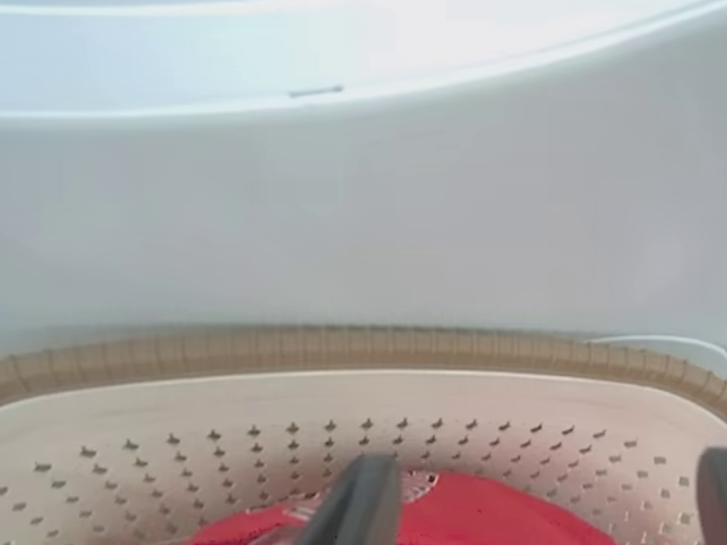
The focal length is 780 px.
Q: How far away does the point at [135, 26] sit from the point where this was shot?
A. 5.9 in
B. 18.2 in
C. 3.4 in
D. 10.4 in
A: A.
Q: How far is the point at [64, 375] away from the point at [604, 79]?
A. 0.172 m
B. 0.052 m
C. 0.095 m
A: A.
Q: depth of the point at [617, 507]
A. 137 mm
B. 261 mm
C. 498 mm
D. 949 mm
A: B.
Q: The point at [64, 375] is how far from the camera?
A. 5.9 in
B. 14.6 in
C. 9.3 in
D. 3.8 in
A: C.
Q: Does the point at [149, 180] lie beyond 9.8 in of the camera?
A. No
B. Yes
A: A.
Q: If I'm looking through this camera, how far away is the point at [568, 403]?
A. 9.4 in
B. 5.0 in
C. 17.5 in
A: A.
